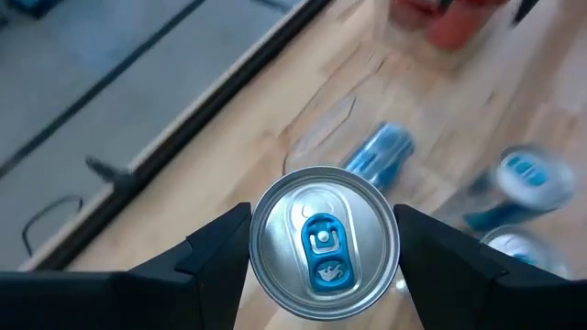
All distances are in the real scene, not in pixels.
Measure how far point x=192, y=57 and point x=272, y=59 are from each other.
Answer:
1429 millimeters.
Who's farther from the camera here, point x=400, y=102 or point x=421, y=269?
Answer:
Point x=400, y=102.
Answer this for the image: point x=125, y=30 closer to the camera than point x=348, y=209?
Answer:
No.
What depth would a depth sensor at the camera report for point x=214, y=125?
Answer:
420 millimeters.
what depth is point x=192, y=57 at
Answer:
1696 millimeters.
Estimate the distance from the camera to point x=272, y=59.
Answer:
466 millimeters.
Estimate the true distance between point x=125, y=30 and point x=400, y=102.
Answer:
2044 millimeters.
